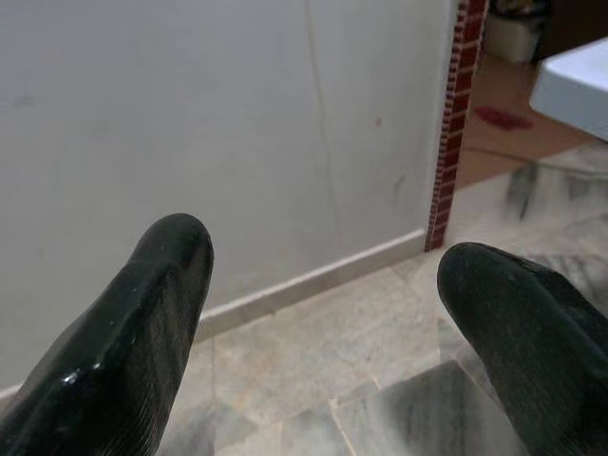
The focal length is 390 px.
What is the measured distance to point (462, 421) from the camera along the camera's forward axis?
2.646 feet

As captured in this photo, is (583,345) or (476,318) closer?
(583,345)

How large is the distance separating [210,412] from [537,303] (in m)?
0.930

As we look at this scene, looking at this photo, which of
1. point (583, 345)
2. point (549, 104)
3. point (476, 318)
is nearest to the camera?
point (583, 345)

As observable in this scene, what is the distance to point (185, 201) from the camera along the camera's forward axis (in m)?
0.760

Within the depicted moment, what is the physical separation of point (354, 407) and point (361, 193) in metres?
0.481

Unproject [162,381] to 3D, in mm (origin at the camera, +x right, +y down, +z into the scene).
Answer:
(-26, 28, 71)

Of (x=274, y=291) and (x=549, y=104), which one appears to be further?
(x=274, y=291)

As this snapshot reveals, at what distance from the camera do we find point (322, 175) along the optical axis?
845mm

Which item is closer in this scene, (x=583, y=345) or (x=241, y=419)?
(x=583, y=345)

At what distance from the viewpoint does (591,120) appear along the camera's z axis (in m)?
0.335

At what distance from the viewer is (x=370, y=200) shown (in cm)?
94.0

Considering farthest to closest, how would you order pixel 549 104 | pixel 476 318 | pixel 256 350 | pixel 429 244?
pixel 429 244
pixel 256 350
pixel 549 104
pixel 476 318

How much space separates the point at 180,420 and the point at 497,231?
1013 millimetres

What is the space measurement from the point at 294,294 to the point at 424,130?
524 millimetres

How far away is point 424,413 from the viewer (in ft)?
2.697

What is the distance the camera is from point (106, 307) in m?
0.063

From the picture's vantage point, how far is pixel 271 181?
807 mm

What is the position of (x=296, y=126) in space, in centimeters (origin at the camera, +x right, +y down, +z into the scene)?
(-1.5, -19.9, 76.2)

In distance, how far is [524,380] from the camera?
0.072 metres

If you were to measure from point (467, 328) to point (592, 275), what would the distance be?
1.180 meters

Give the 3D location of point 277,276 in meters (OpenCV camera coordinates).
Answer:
(-0.068, 0.125, 0.976)
